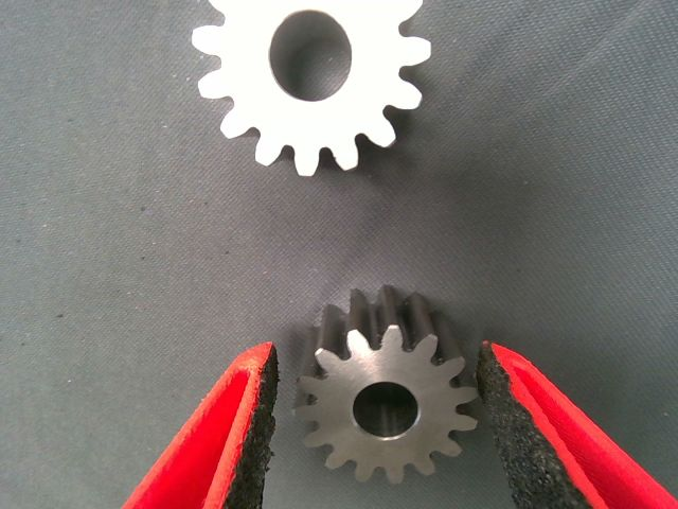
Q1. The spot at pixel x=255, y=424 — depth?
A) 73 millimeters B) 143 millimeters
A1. A) 73 millimeters

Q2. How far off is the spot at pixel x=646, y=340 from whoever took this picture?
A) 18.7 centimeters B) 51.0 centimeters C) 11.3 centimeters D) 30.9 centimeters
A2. C) 11.3 centimeters

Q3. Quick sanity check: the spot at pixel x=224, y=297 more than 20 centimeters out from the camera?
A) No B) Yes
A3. A) No

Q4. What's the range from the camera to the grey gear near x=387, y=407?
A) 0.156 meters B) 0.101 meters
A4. B) 0.101 meters

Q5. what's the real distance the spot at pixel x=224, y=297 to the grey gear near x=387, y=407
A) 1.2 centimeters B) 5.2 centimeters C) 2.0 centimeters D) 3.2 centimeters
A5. B) 5.2 centimeters

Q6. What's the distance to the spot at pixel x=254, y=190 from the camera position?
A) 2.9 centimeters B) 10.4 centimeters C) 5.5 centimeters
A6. B) 10.4 centimeters

